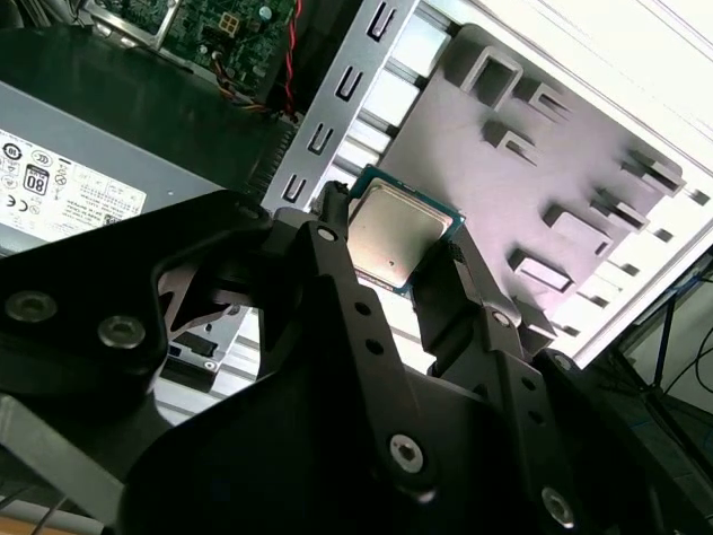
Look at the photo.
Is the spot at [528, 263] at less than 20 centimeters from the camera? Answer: No.
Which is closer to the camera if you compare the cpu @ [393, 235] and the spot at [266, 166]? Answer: The cpu @ [393, 235].
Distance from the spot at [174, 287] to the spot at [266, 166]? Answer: 14.8 centimeters.
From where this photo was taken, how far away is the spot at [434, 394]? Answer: 8.5 centimeters.
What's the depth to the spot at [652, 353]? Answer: 137.7 centimeters.
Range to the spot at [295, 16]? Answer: 14.5 centimeters.
